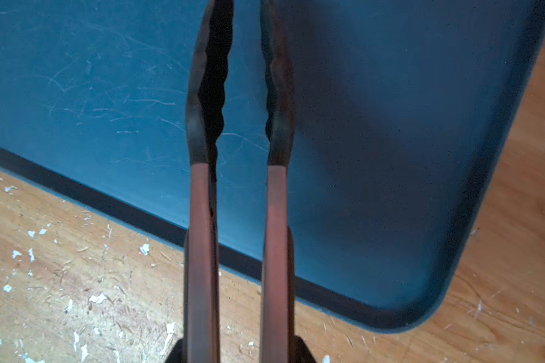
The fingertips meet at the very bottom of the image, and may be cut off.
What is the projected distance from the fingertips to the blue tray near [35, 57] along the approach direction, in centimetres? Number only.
14.0

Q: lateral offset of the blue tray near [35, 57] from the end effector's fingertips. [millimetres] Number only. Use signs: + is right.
-139

